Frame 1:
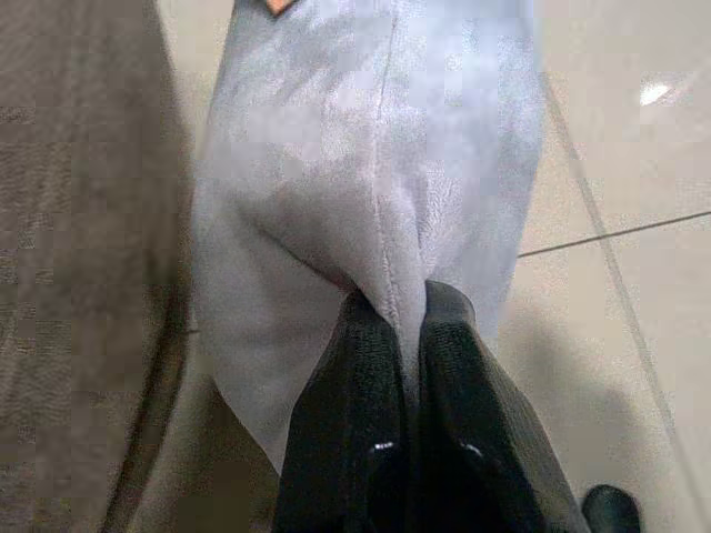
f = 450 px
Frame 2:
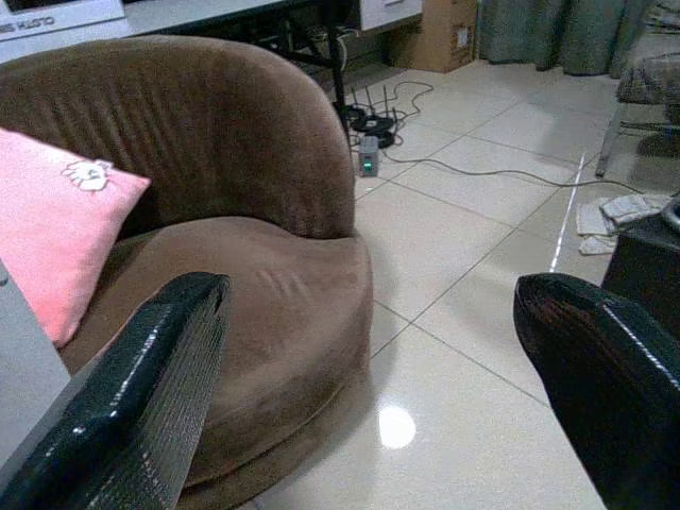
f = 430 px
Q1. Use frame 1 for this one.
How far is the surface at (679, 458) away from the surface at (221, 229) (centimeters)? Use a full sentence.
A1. The surface at (221, 229) lies at a distance from the surface at (679, 458) of about 59.8 cm.

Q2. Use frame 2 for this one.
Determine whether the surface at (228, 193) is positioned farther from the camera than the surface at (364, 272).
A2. yes

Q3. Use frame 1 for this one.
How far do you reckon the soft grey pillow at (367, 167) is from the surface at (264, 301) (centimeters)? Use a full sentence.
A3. The 3D distance between the soft grey pillow at (367, 167) and the surface at (264, 301) comes to 5.4 cm.

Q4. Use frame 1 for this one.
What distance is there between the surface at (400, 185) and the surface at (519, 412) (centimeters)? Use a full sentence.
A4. Measured in 3D, the distance from the surface at (400, 185) to the surface at (519, 412) is 4.5 cm.

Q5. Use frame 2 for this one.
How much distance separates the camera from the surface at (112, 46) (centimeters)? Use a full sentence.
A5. The photo places the surface at (112, 46) at a depth of 86.6 cm.

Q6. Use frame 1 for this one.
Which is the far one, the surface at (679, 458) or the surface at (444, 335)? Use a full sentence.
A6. Of the surface at (679, 458) and the surface at (444, 335), the one sitting further away is the surface at (679, 458).

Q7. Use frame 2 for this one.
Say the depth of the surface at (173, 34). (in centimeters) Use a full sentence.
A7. The distance from the camera to the surface at (173, 34) is 102.8 cm.

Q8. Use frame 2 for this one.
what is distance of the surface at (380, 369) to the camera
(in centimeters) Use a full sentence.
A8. The range from the camera to the surface at (380, 369) is 97.5 cm.

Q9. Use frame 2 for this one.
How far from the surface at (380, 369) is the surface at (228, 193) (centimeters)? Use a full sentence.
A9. The Euclidean distance from the surface at (228, 193) to the surface at (380, 369) measures 50.7 cm.

